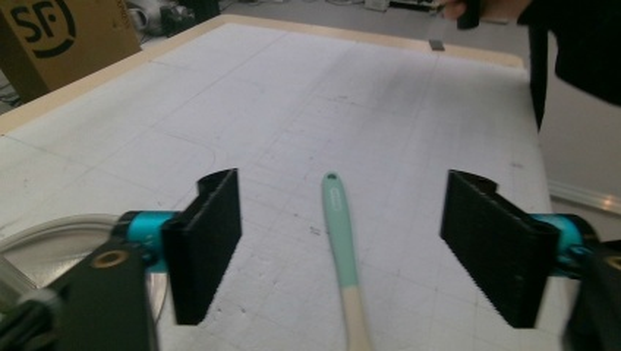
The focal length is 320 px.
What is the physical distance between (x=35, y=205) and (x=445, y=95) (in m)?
0.431

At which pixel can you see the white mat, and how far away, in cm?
(409, 110), 36.5 cm

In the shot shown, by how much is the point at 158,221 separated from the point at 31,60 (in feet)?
5.559

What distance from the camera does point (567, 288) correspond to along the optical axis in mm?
201

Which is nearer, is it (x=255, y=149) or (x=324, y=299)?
(x=324, y=299)

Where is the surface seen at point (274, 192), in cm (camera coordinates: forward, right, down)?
(26.4, -3.0, 1.4)

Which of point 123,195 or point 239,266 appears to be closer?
point 239,266

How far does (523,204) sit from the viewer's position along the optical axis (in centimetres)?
25.6

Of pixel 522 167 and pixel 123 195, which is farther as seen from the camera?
pixel 522 167

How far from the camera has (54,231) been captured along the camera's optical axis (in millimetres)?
224

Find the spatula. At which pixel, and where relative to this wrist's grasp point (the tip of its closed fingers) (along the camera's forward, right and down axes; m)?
(341, 253), offset (0.101, 0.011, 0.045)

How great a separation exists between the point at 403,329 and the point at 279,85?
323mm

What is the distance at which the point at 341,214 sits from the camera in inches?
9.51

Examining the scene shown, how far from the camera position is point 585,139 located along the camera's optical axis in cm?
132.3

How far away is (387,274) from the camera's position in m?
0.208

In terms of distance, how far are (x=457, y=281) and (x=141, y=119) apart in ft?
1.127

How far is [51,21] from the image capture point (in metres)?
1.310

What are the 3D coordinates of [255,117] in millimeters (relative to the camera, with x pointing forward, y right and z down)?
(352, -61, -64)

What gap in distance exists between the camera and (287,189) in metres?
0.266
